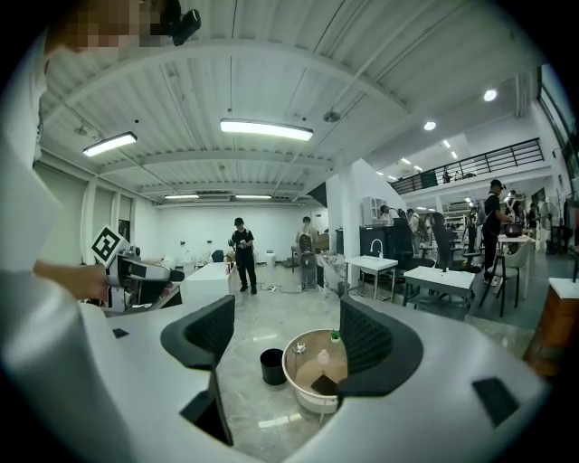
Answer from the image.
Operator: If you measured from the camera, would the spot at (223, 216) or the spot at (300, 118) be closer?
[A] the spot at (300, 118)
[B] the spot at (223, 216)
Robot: [A]
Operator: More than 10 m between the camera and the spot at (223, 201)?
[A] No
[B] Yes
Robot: [A]
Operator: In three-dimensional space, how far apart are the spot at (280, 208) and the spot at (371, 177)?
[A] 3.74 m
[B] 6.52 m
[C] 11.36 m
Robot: [A]
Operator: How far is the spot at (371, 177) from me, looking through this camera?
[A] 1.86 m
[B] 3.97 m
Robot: [B]
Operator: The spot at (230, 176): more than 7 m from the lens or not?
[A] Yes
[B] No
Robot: [B]
